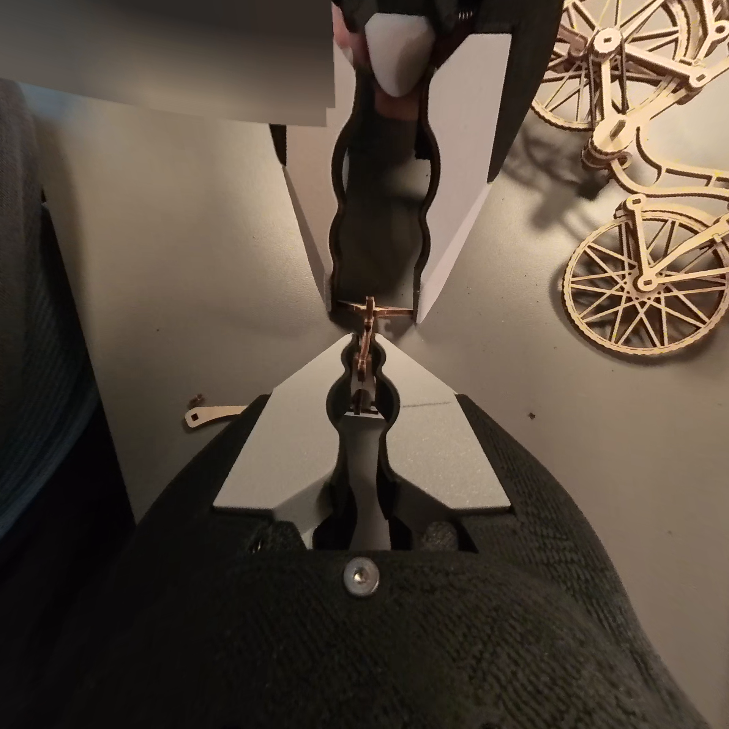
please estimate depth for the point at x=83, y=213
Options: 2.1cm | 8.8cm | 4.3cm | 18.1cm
18.1cm
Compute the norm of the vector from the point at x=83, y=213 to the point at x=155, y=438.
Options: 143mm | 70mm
143mm
